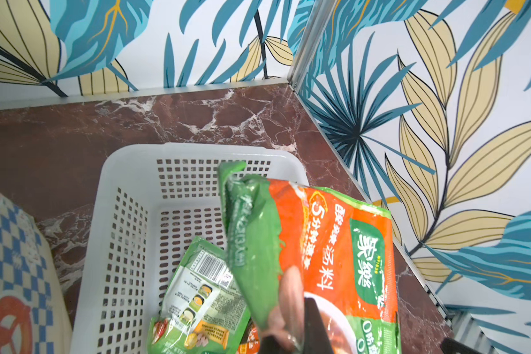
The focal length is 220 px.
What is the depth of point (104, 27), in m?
0.348
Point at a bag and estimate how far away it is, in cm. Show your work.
Pixel: (195, 335)
Edge pixels: (163, 299), (242, 334)
Size in pixels = sqrt((242 - 163)^2 + (334 - 299)^2) = 86 px
True size: about 11.1 cm
Depth = focal length * true size / size in pixels = 220 * 11.1 / 86 = 28.4 cm
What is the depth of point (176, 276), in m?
0.297
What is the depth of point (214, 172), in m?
0.330
